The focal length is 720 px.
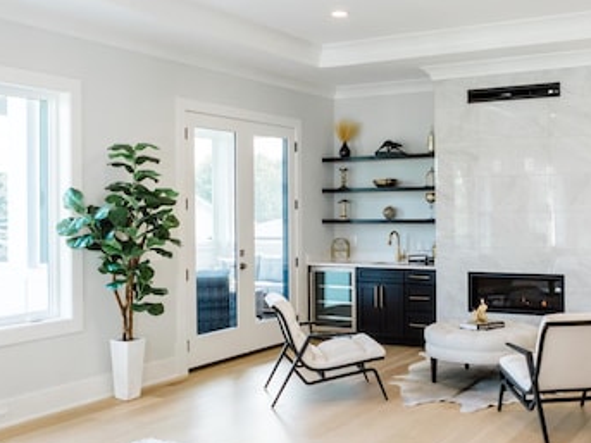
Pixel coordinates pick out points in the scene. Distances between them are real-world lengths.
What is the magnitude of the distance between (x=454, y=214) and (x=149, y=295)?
2.88 meters

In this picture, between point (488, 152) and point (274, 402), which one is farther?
point (488, 152)

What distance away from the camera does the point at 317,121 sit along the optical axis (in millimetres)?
7838

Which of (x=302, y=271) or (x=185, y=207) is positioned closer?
(x=185, y=207)

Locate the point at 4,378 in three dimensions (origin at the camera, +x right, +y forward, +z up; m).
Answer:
(-1.83, 4.84, -0.99)

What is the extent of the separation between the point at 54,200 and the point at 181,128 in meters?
1.32

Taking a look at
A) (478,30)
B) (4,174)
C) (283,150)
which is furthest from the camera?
(283,150)

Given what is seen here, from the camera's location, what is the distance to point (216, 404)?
5210mm

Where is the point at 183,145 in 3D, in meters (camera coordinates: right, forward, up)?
(-0.92, 6.15, 0.64)

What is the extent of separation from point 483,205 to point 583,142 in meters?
1.07

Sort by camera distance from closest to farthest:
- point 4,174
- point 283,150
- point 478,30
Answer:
point 4,174, point 478,30, point 283,150

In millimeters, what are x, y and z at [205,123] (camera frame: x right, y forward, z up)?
(-770, 6401, 861)

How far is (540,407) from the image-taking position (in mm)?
3997

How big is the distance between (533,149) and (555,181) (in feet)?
1.18

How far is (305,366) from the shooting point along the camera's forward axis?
499 centimetres

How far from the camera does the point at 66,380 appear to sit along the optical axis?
5207 mm

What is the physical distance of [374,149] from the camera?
25.7 feet

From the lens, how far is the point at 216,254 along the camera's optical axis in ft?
21.7

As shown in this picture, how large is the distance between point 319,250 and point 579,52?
11.3 ft

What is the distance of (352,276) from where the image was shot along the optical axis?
7.50 m

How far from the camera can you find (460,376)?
5701mm

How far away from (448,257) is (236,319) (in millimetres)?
2070
